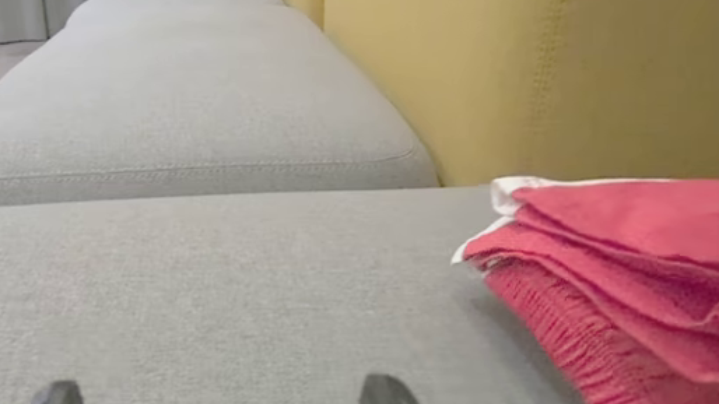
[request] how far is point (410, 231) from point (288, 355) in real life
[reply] They're about 15.5cm apart.
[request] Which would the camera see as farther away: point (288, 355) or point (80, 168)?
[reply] Point (80, 168) is further.
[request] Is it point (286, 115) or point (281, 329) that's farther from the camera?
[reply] Point (286, 115) is the more distant one.
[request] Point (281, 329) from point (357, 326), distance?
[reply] Approximately 3.4cm.
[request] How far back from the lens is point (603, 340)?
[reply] It's about 24.7cm away.
